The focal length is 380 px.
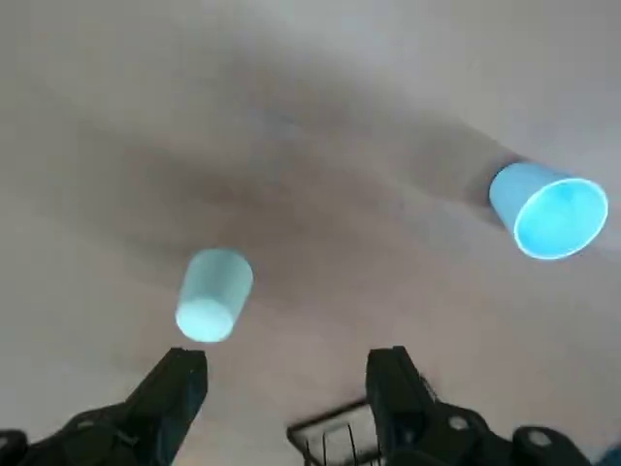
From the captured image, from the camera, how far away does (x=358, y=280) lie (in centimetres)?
44.4

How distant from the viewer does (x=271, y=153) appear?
373 mm

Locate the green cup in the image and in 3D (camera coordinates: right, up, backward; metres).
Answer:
(213, 295), at (-0.097, -0.057, -0.367)

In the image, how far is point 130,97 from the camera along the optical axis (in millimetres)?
347

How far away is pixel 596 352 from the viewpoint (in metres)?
0.504

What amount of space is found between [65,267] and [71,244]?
0.035 m

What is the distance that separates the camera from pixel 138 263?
429mm

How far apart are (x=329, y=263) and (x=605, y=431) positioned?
535mm

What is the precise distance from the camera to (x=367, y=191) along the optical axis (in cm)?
39.3

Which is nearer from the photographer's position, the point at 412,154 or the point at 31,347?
the point at 412,154

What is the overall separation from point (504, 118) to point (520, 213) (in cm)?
10.1

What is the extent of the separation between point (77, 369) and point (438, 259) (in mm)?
495

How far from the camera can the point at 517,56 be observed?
335 mm

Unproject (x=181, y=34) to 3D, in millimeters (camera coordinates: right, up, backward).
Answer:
(-114, 176, -323)

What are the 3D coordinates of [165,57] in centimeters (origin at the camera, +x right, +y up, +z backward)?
(-13.2, 16.0, -33.1)

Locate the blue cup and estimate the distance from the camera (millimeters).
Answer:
(548, 209), 379 millimeters

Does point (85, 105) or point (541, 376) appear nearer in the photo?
point (85, 105)

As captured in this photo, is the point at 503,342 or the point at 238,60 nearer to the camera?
the point at 238,60

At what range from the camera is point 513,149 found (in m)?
0.374
